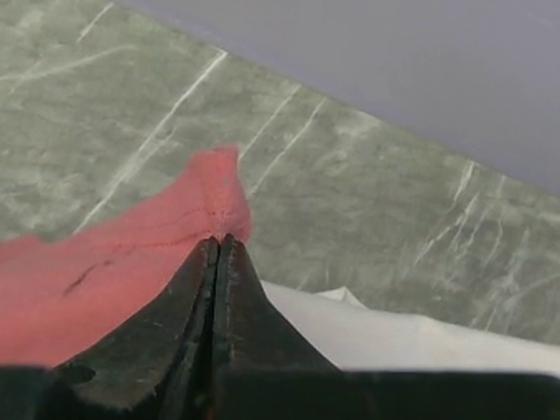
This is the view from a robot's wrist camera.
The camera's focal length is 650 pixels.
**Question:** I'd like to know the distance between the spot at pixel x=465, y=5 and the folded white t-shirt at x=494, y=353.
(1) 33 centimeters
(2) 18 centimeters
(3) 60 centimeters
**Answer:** 2

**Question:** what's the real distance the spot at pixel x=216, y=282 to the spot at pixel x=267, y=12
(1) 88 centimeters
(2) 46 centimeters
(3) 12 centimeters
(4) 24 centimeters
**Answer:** 4

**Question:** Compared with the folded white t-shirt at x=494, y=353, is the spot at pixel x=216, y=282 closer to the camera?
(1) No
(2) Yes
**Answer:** 2

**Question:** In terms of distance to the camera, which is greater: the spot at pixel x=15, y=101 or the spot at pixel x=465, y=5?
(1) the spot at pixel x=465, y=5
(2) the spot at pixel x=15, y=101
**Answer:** 2

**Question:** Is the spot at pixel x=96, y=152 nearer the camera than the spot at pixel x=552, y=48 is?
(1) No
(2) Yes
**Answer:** 1

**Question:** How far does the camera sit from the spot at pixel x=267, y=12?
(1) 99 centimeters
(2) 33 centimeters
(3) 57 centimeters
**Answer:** 2

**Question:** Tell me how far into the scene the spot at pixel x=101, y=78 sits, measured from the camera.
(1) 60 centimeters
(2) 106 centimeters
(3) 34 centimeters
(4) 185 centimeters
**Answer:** 3

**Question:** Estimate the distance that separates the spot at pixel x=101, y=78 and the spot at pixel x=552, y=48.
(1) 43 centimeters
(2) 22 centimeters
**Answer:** 2

